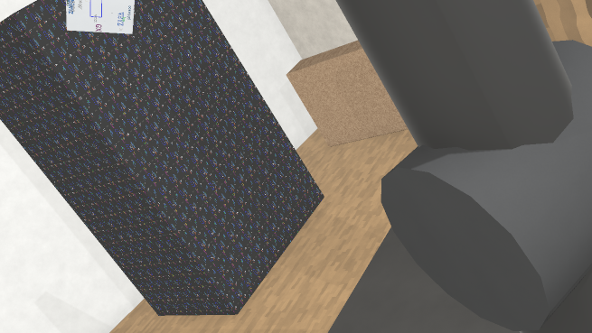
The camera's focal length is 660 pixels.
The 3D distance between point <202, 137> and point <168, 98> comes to 0.2 meters.
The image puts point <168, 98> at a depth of 2.6 meters.
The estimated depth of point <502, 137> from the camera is 0.3 meters.
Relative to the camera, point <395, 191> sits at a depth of 0.3 meters.
